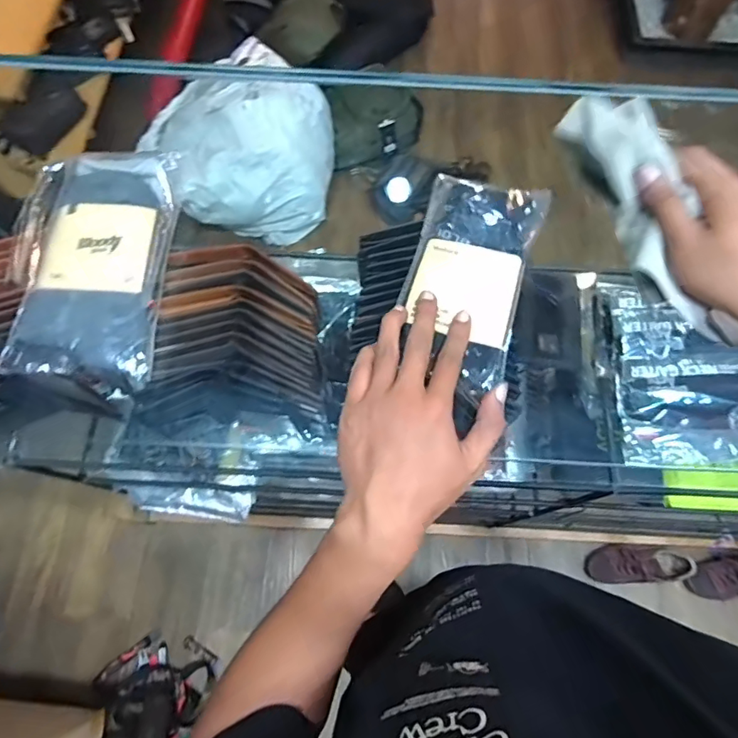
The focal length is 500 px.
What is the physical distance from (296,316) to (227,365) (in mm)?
105

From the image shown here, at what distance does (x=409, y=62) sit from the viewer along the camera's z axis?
2.143m

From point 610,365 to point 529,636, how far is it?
0.454 m

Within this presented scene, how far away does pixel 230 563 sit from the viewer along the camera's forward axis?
1.538 meters

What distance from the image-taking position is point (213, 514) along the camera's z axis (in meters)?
0.958

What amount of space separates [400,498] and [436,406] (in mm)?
67

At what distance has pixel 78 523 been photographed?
1390mm

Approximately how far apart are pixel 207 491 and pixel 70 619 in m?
0.777

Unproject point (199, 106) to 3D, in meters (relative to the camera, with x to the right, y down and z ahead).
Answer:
(-0.535, -0.830, 1.579)

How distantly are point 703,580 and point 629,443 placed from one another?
103.4cm

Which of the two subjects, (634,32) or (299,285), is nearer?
(299,285)

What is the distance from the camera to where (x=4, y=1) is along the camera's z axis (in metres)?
1.419

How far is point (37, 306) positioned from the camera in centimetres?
39.8

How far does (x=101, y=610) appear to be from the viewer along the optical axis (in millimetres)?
1387

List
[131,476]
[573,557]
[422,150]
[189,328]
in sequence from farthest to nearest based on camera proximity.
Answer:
1. [422,150]
2. [573,557]
3. [131,476]
4. [189,328]

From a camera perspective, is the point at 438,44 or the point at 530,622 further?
the point at 438,44

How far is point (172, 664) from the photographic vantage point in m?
1.339

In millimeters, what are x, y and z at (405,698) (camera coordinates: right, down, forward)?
(24, 210, 321)

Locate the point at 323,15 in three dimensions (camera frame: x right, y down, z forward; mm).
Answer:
(-150, -1178, 1650)

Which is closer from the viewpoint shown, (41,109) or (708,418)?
(708,418)

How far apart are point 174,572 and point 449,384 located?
1353 mm

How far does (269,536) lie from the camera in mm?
1592

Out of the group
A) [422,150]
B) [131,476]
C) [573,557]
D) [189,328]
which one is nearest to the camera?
[189,328]
